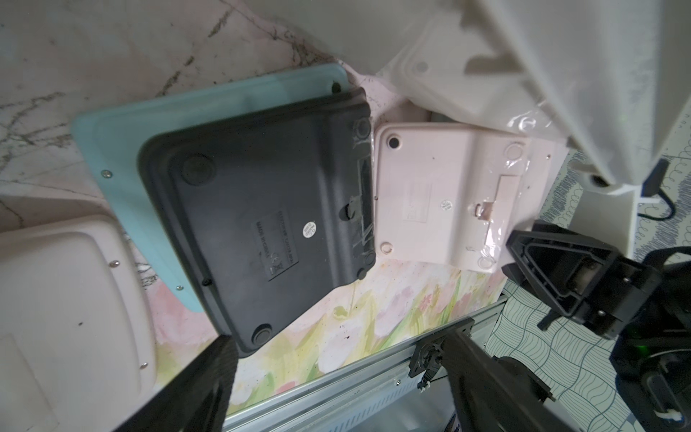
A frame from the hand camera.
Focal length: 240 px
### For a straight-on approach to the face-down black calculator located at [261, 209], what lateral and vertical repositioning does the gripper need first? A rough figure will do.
Needs 37 mm to the left and 37 mm up to point at the face-down black calculator located at [261, 209].

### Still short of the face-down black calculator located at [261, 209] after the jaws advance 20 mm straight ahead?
Yep.

